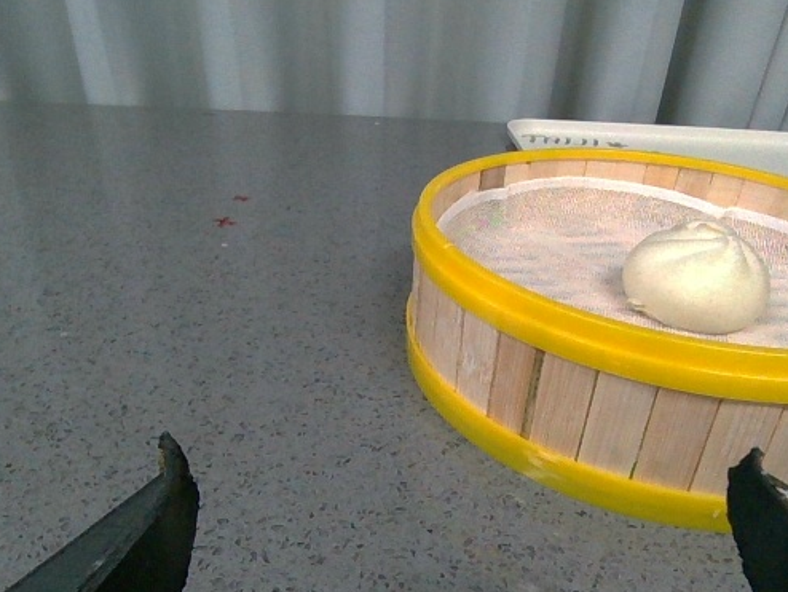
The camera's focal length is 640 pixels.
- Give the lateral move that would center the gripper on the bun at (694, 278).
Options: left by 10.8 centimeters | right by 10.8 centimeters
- right by 10.8 centimeters
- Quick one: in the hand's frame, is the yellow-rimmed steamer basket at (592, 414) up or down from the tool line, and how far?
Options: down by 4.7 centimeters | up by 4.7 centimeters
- down by 4.7 centimeters
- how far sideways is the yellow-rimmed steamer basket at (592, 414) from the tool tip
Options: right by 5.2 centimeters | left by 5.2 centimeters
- right by 5.2 centimeters
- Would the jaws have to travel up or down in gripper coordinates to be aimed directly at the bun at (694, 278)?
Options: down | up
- down
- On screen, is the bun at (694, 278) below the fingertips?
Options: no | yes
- no
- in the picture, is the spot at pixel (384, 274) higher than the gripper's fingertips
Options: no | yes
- yes
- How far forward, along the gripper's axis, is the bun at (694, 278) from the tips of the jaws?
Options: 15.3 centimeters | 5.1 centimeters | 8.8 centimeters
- 15.3 centimeters
